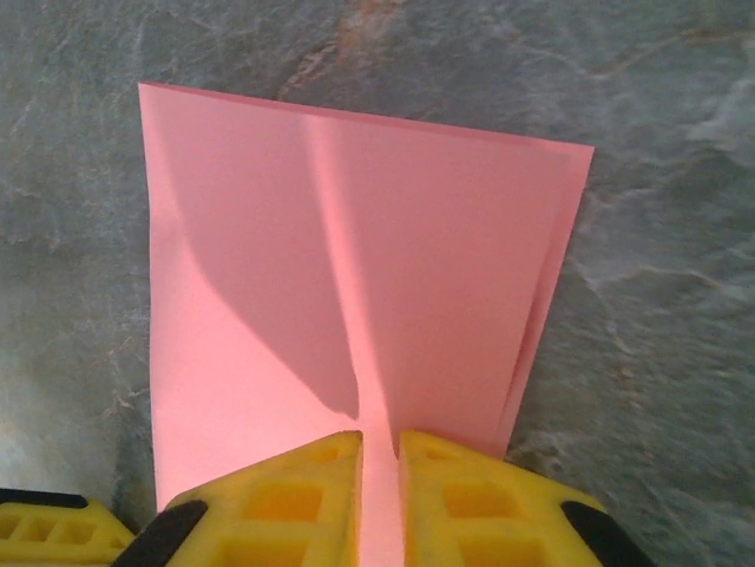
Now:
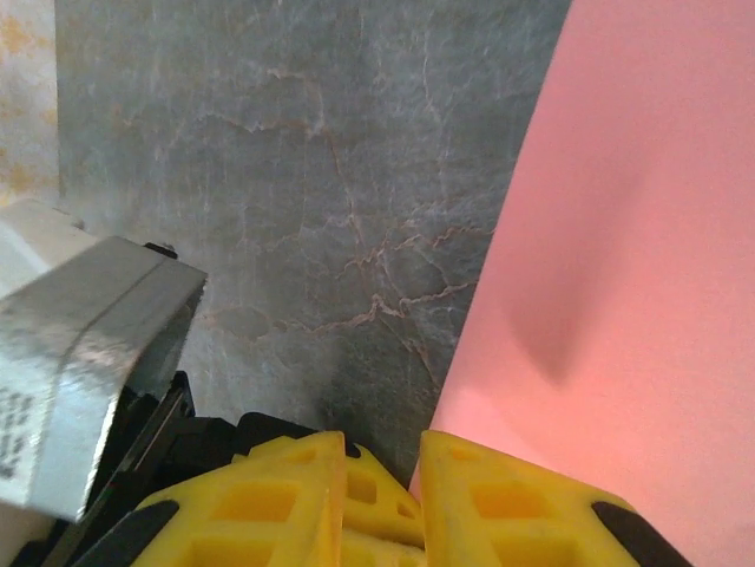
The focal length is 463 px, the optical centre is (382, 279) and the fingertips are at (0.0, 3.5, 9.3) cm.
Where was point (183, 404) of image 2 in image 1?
out of view
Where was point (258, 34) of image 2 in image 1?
[4, 156]
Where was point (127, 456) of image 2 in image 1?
out of view
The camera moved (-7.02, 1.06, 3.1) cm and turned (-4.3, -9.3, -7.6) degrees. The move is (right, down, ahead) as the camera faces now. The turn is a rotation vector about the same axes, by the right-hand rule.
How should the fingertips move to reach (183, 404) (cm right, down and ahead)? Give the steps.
Same point in image 1: out of view, so can't triangulate
Depth by eye ~ 16.1 cm
Right of the camera = (x - centre x) * depth / focal length = (183 - 382) * 16.1 / 463 = -6.9 cm
Down from the camera = (y - centre y) * depth / focal length = (404 - 279) * 16.1 / 463 = 4.3 cm
Offset = (right, down, depth) - fingertips = (-6.9, 4.3, 16.1) - (0.0, 3.5, 9.3) = (-6.9, 0.8, 6.8) cm
Between the fingers? no
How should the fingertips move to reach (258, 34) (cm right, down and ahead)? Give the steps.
Same point in image 1: (4, 156)
Lens distortion: small
Corrected for the turn = (4, 156) rotated by (4.3, 9.3, 7.6) degrees = (127, 92)
Shift in x = 127 - 258 = -131 px
Pixels from centre = 127 - 382 = -255 px
Depth = (focal length * move right - pixels from centre * move ahead) / shift = (463 * (-7.02) - (-255) * 3.1) / (-131) = (-3250.26 - (-790.5)) / (-131) = -2459.76 / (-131) = 18.8 cm
Right of the camera = (x - centre x) * depth / focal length = (258 - 382) * 18.8 / 463 = -5.0 cm
Down from the camera = (y - centre y) * depth / focal length = (34 - 279) * 18.8 / 463 = -9.9 cm
Offset = (right, down, depth) - fingertips = (-5.0, -9.9, 18.8) - (0.0, 3.5, 9.3) = (-5.0, -13.4, 9.5) cm
Between the fingers? no
